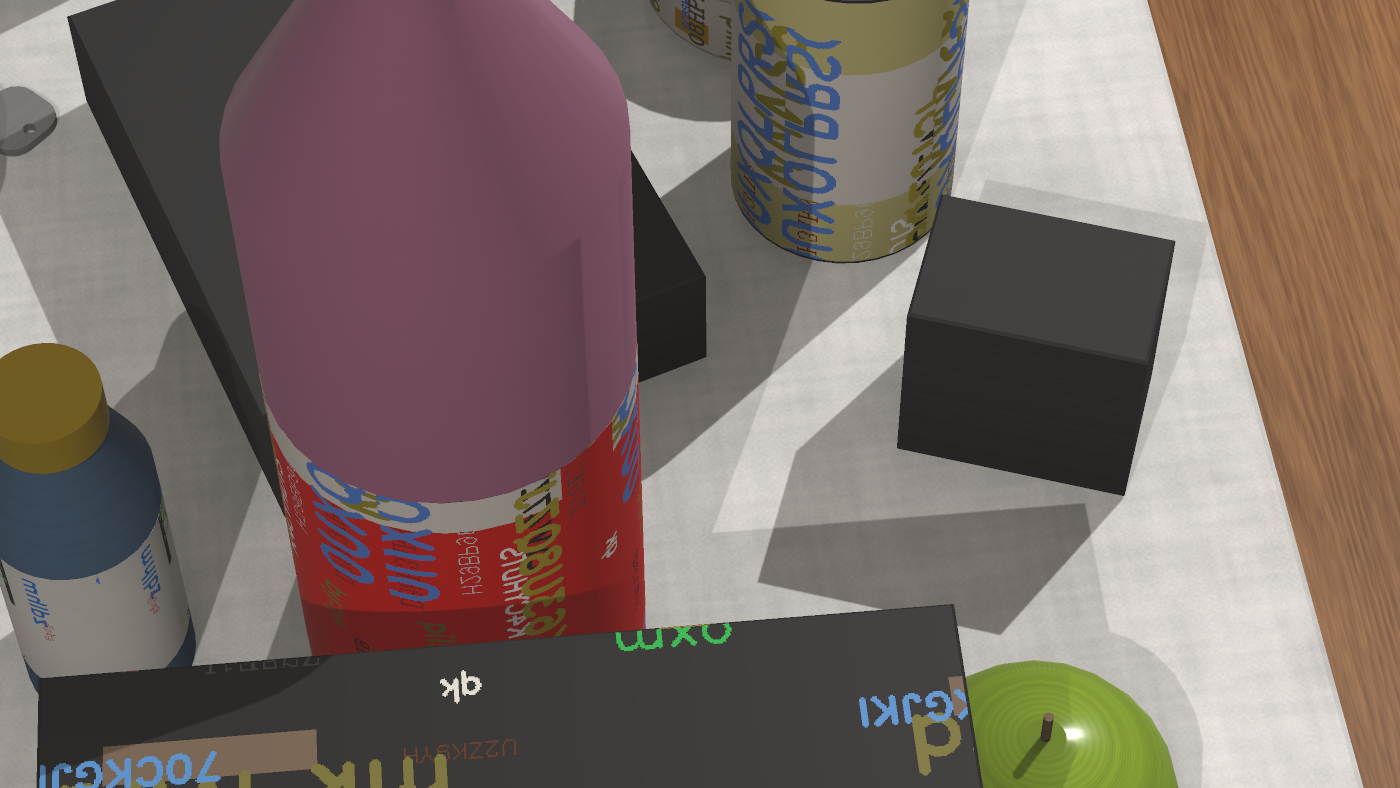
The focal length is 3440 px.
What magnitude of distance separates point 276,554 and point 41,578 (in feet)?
0.332

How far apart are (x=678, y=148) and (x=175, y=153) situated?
153 mm

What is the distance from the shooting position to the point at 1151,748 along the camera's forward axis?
0.850 metres

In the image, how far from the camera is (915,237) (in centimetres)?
100.5

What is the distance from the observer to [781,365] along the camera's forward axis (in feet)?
3.239

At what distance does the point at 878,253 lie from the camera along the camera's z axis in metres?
1.002

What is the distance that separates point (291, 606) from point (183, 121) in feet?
0.490

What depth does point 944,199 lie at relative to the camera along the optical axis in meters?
0.940

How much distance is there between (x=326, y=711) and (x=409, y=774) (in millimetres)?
24

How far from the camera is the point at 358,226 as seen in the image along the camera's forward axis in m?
0.706

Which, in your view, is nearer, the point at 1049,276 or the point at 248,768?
the point at 248,768

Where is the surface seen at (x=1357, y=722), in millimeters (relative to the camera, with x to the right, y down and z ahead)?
(338, 169, 1767)

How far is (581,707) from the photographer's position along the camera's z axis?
73.3 cm

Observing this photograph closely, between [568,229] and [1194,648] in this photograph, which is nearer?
[568,229]

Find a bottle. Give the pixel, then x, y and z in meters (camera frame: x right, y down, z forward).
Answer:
(83, 526), at (-0.152, 0.033, 0.849)

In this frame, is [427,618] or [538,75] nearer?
[538,75]

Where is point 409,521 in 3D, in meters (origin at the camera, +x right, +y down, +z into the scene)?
(-0.066, 0.029, 0.781)

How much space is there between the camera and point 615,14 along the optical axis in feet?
3.494
